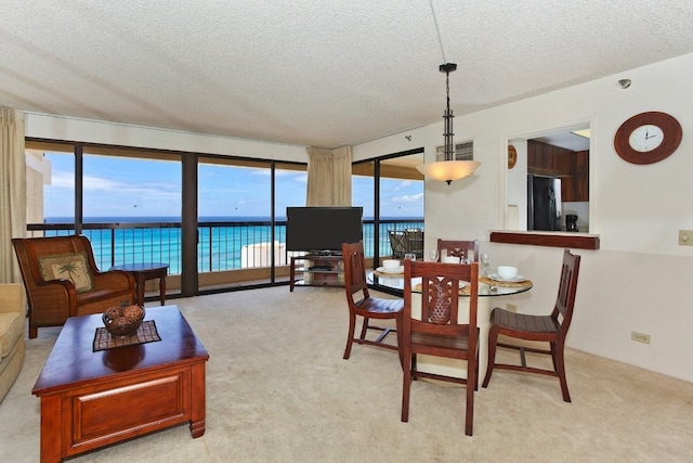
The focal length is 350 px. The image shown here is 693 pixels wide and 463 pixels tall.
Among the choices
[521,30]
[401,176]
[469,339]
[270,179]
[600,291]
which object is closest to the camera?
[469,339]

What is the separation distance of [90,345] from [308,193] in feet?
14.4

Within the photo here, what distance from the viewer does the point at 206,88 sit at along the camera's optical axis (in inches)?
134

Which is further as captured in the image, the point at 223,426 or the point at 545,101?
the point at 545,101

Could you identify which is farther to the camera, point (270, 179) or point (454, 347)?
point (270, 179)

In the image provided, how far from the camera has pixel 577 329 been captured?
325 cm

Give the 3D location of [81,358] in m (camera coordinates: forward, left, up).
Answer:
(1.88, 1.43, -0.68)

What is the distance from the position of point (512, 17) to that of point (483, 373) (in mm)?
2380

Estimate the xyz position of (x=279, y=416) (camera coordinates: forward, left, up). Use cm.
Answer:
(212, 40, -112)

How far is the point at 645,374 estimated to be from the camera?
271 cm

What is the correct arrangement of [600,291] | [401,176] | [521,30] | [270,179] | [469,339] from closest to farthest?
[469,339] < [521,30] < [600,291] < [270,179] < [401,176]

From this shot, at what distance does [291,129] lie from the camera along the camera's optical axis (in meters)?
5.03

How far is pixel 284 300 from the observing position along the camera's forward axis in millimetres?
4945

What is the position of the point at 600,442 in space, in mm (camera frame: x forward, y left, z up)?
(1863, -1355, -1126)

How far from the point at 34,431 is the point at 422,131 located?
15.5ft

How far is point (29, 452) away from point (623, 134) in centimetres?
455

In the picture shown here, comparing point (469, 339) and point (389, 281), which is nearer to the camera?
point (469, 339)

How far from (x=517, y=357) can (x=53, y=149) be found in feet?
19.9

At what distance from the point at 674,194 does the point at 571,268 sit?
1251mm

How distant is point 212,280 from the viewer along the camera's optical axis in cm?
608

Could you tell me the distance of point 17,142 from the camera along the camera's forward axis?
400 centimetres

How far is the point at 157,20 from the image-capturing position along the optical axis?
2.21m

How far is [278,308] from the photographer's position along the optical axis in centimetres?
455
